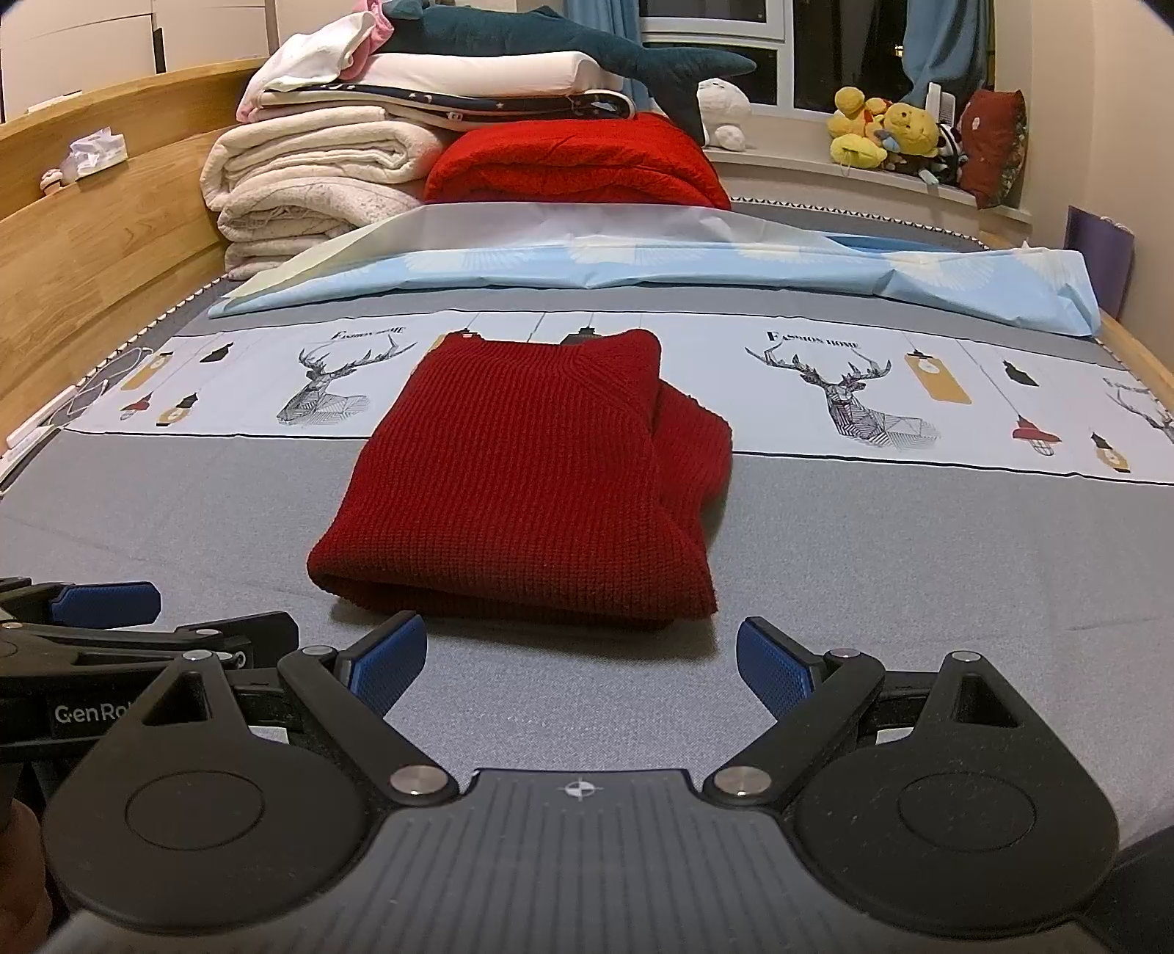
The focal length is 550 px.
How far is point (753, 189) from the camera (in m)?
1.283
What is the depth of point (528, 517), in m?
0.324
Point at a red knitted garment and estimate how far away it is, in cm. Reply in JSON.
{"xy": [527, 481], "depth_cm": 34.3}
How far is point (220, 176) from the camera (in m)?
0.961
